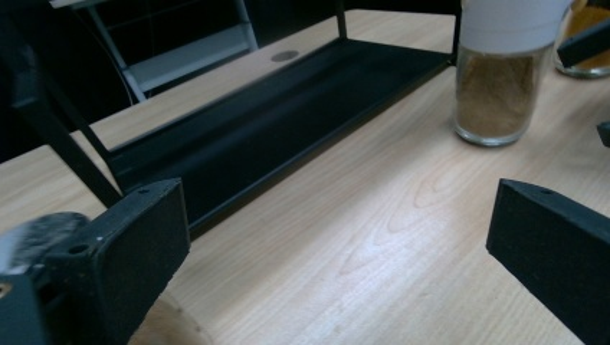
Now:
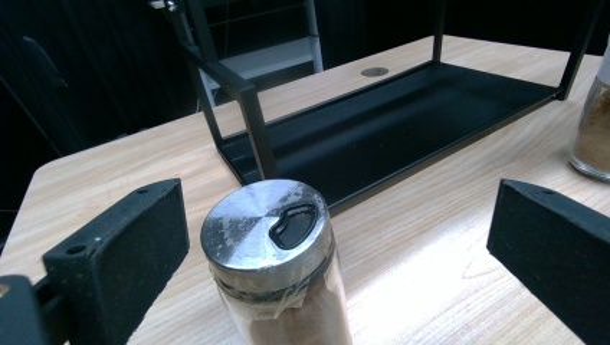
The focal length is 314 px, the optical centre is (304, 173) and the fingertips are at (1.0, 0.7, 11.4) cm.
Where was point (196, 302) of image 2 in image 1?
out of view
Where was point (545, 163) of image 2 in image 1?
[435, 134]
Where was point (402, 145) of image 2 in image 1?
[297, 135]
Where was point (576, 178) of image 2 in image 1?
[460, 147]
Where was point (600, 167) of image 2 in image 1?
[477, 132]
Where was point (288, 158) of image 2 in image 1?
[178, 164]
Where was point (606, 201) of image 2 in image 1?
[484, 168]
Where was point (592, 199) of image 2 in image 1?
[472, 166]
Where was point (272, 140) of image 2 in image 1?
[164, 145]
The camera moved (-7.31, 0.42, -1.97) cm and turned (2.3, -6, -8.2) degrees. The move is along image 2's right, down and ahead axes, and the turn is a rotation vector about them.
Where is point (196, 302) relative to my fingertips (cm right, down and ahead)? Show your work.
Same point in image 1: out of view, so can't triangulate
Depth ≈ 21.1 cm
Right of the camera = (x - centre x) · depth / focal length = (196 - 304) · 21.1 / 314 = -7.3 cm
Down from the camera = (y - centre y) · depth / focal length = (302 - 173) · 21.1 / 314 = 8.7 cm
From the fingertips = (right, down, depth) - fingertips = (-7.3, 8.7, 21.1) - (1.0, 0.7, 11.4) = (-8.3, 8.0, 9.7) cm
Between the fingers? no
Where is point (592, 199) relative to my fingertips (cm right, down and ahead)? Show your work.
Same point in image 1: (472, 166)
Lens distortion: small
Without the rotation = (472, 166) rotated by (-2.3, 6, 8.2) degrees = (515, 207)
Shift in x = 515 - 592 = -77 px
Pixels from centre = 515 - 304 = 211 px
Depth = (focal length · move right - pixels from centre · move ahead) / shift = (314 · (-7.31) - 211 · (-1.97)) / (-77) = (-2295.34 - (-415.67)) / (-77) = -1879.67 / (-77) = 24.4 cm
Right of the camera ≈ 22.6 cm
Down from the camera ≈ 2.0 cm
From the fingertips = (right, down, depth) - fingertips = (22.6, 2.0, 24.4) - (1.0, 0.7, 11.4) = (21.6, 1.3, 13.0) cm
Between the fingers? no
